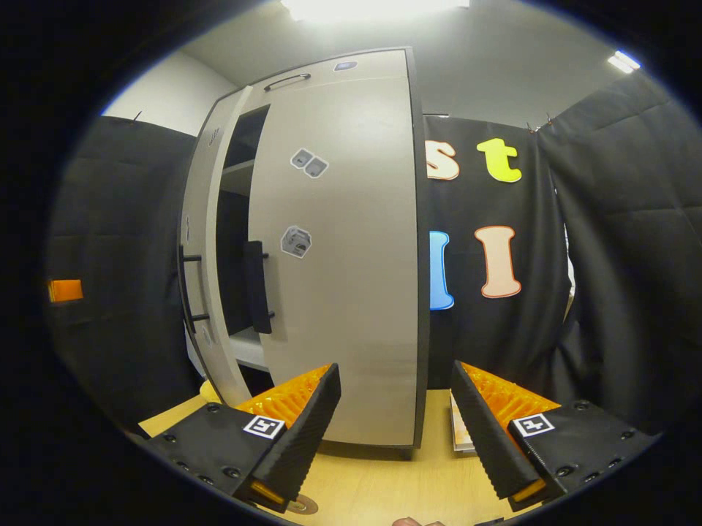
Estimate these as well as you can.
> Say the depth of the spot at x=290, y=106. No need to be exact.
Approx. 32cm.
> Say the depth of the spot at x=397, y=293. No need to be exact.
Approx. 30cm.
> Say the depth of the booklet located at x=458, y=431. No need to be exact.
Approx. 38cm.
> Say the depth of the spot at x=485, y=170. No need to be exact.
Approx. 79cm.
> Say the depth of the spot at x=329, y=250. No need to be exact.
Approx. 31cm.
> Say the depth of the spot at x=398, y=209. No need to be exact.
Approx. 29cm.
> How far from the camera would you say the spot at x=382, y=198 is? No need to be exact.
Approx. 29cm.
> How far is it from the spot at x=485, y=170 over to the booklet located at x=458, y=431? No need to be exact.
Approx. 105cm.
